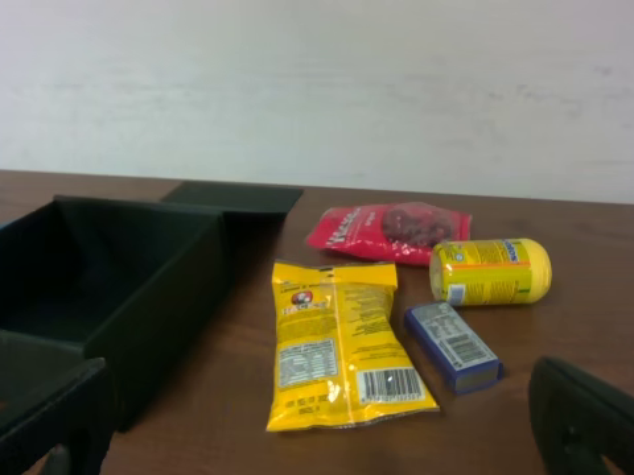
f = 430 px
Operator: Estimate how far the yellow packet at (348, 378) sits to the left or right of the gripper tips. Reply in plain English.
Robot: Taken left-right from the claw, the yellow packet at (348, 378) is located 21 millimetres to the right.
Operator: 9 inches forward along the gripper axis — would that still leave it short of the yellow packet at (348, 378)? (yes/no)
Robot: no
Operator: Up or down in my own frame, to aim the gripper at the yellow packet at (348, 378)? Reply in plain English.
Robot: In the end effector's frame, pointing straight at the yellow packet at (348, 378) requires the gripper to move down.
